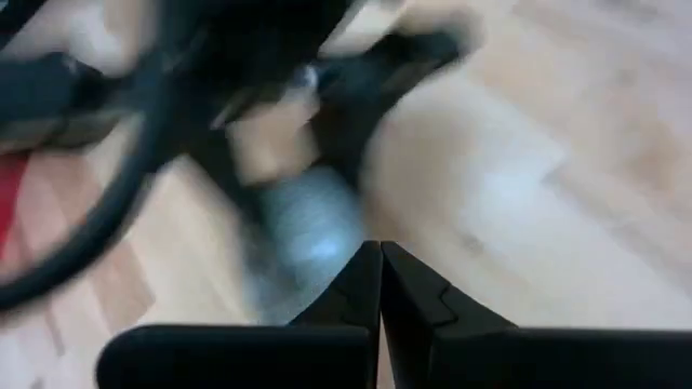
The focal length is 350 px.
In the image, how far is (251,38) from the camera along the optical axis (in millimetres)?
114

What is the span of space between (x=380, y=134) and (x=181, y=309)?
18.5cm

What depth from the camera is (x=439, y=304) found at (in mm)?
66

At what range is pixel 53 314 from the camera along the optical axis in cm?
29.3

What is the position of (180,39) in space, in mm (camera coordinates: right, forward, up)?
(-50, 104, 47)

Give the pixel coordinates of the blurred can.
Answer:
[308,232]

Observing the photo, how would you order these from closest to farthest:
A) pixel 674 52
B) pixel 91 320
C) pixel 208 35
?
pixel 208 35 → pixel 674 52 → pixel 91 320

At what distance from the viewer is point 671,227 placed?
16.1 cm

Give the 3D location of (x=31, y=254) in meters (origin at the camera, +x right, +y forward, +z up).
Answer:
(-0.292, 0.322, -0.055)

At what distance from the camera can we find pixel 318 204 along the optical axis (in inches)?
5.71

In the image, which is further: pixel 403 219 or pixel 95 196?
pixel 95 196

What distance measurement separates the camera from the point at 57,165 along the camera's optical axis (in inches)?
13.46

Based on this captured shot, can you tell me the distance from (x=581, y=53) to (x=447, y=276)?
0.146 m

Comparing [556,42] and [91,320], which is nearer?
[556,42]

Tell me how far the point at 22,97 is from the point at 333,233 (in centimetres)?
10.6

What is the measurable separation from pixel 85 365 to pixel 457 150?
1.031 feet

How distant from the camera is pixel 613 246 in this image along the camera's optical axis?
0.549 feet

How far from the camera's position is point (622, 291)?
16.2 cm
